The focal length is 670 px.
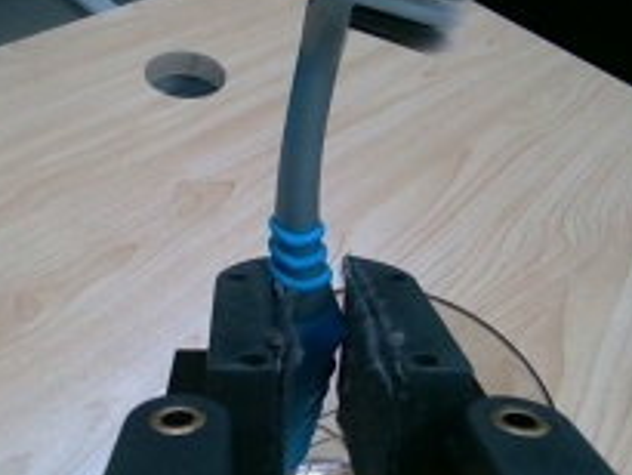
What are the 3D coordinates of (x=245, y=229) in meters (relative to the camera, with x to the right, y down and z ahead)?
(-0.036, -0.004, 0.329)

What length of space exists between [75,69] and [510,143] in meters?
0.265

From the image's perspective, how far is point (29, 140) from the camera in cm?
34.1

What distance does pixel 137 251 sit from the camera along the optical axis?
0.305m

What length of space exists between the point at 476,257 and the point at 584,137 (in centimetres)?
14.6

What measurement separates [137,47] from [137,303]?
0.661 ft

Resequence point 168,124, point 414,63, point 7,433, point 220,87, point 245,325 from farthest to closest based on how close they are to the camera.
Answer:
1. point 414,63
2. point 220,87
3. point 168,124
4. point 7,433
5. point 245,325

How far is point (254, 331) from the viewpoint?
0.278 feet

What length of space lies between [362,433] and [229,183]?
0.270 m

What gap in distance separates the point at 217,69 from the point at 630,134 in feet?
0.872

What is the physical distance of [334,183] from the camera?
366mm

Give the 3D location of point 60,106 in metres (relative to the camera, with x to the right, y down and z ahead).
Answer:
(-0.144, -0.074, 0.365)

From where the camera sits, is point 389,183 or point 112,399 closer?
point 112,399

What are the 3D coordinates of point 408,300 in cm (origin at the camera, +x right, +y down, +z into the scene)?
(1.3, 0.9, 9.6)

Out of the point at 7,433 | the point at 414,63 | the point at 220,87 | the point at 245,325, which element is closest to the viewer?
the point at 245,325

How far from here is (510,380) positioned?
180 millimetres

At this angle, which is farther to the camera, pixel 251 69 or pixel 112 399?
pixel 251 69

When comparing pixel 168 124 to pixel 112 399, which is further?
pixel 168 124

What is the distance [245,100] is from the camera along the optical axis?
1.315 ft

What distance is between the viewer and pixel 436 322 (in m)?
0.090

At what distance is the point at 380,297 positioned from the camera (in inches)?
3.81

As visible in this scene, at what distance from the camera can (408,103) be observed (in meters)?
0.431

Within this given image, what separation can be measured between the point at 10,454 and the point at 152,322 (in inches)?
3.10
